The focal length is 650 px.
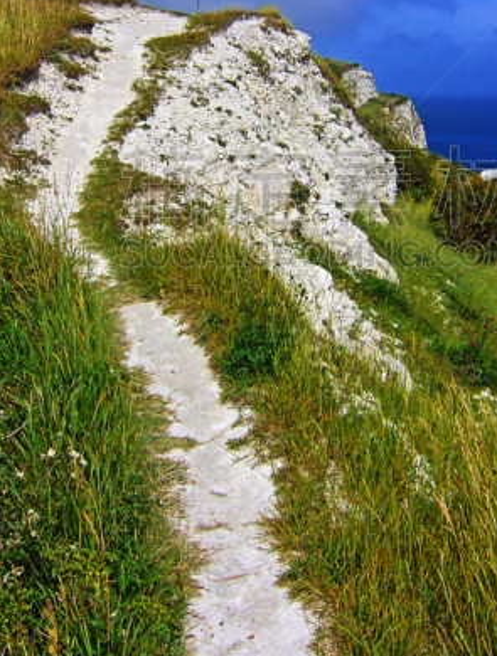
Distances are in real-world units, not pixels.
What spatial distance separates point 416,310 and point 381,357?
5072 millimetres

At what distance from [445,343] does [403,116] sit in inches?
1192

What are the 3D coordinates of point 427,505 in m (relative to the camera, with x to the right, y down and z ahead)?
(1.23, 1.18, 4.58)

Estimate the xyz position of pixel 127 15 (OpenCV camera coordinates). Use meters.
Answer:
(-4.25, -10.89, 21.62)

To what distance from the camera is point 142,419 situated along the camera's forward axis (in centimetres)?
583

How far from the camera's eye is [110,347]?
6260mm

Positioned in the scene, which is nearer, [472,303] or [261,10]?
[472,303]

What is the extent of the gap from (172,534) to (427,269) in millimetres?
12695

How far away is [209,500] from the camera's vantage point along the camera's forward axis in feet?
17.1

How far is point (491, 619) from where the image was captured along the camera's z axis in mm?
3731

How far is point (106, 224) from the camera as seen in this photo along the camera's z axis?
9871mm

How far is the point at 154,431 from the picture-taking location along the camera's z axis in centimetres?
584

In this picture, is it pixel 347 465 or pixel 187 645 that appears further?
pixel 347 465

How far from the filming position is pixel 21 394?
5.20 m

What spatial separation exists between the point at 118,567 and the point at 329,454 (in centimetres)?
192

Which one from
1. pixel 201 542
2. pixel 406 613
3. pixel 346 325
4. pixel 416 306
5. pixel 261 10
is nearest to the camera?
pixel 406 613

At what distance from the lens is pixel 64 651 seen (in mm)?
3368

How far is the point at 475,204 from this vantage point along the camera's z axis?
23.4m

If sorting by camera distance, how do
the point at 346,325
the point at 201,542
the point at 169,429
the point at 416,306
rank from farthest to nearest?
the point at 416,306
the point at 346,325
the point at 169,429
the point at 201,542

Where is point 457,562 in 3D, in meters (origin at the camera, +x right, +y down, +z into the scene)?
(1.29, 1.40, 4.15)

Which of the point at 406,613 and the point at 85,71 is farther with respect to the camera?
the point at 85,71

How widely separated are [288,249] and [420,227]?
13828 millimetres

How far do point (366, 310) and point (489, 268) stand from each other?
42.5 ft
